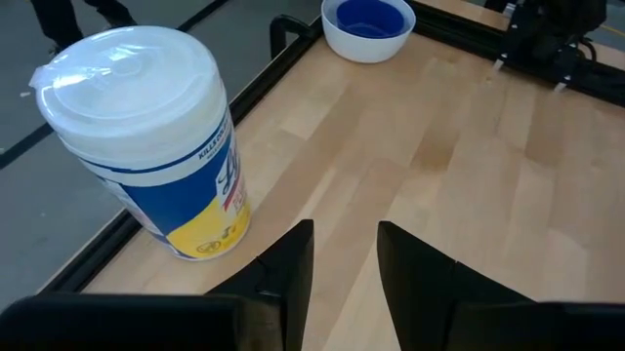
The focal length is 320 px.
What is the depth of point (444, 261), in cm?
7.4
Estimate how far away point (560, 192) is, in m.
0.43
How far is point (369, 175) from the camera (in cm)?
42.4
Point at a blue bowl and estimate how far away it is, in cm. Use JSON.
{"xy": [369, 19], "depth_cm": 56.6}
